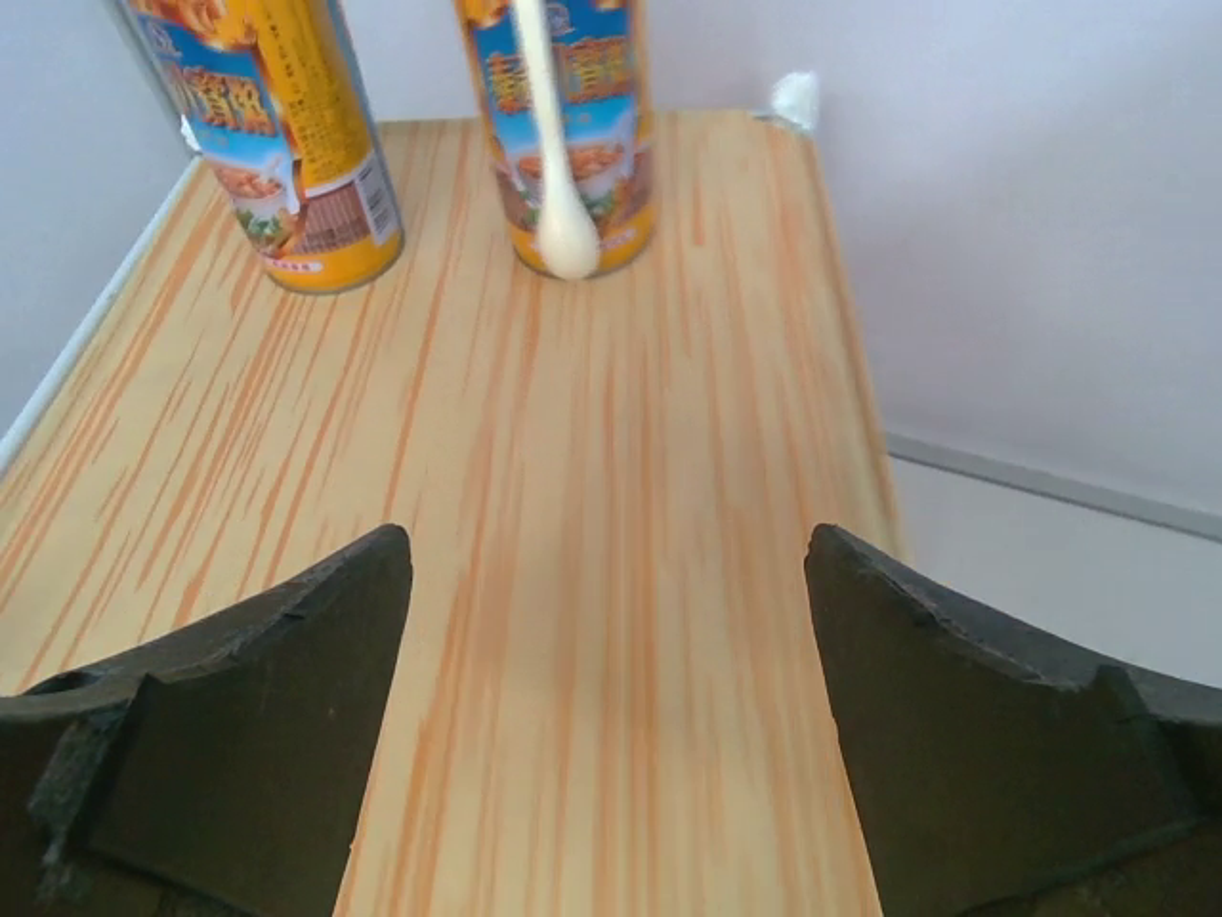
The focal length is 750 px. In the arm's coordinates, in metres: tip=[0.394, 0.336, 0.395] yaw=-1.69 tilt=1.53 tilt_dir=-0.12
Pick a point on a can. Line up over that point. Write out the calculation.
Can: at (260, 75)
Spot straight below the gripper: (621, 672)
Gap right in the image ≈ -0.111 m
Gap up in the image ≈ 0.163 m
Image right, in the arm's axes = (cos(yaw), sin(yaw)) = (cos(-1.69), sin(-1.69)) = (-0.119, -0.993)
Image up, in the arm's axes = (-sin(yaw), cos(yaw)) = (0.993, -0.119)
Move = gap right × image right + gap up × image up = -0.111 × (-0.119, -0.993) + 0.163 × (0.993, -0.119) = (0.175, 0.091) m
Goal = tip + move = (0.394, 0.336) + (0.175, 0.091) = (0.569, 0.427) m
Distance to move = √(0.175² + 0.091²) = 0.197 m
Lined up to begin with (within 0.02 m)? 0.197 ≥ 0.02, so no
